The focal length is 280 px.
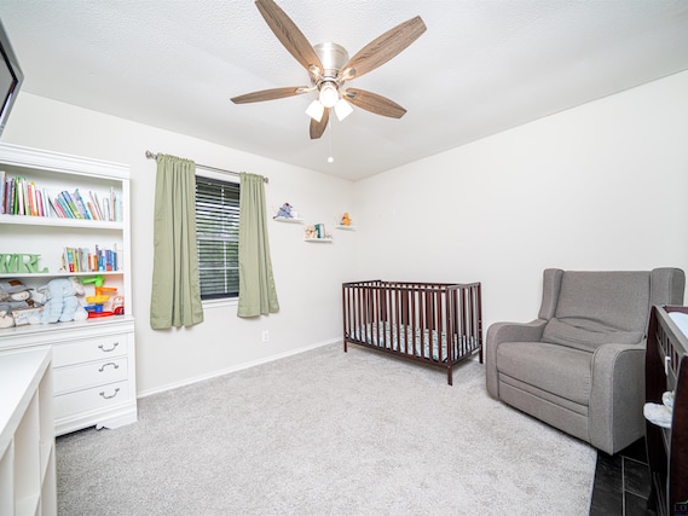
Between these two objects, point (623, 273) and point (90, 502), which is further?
point (623, 273)

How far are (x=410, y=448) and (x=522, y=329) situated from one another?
1.27 m

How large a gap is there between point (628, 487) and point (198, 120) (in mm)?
3616

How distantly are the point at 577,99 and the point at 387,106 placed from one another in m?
1.69

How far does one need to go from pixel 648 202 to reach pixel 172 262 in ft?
12.6

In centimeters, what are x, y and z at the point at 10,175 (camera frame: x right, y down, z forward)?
(-231, -57, 190)

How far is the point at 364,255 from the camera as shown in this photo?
13.5ft

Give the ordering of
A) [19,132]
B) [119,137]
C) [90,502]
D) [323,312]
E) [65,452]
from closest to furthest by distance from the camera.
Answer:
[90,502] < [65,452] < [19,132] < [119,137] < [323,312]

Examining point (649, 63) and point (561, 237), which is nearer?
point (649, 63)

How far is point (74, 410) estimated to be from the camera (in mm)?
1788

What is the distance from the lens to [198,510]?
1.25 metres

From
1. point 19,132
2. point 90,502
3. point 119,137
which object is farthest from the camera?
point 119,137

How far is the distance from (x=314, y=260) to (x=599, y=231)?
285 centimetres

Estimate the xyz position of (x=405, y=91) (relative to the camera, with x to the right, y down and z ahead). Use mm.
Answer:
(453, -1225, 2032)

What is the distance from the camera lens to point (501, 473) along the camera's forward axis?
1.42 meters

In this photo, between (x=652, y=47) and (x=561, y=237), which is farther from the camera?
(x=561, y=237)

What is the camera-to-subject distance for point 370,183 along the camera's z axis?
403 centimetres

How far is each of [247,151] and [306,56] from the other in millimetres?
1947

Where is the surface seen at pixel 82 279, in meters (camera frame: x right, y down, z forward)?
(-2.01, 0.17, 2.12)

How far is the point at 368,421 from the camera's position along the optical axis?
6.24 ft

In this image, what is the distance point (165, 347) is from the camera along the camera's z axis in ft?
8.15

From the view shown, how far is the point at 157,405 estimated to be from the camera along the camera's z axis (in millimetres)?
2199

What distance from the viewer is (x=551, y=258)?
2.49 metres
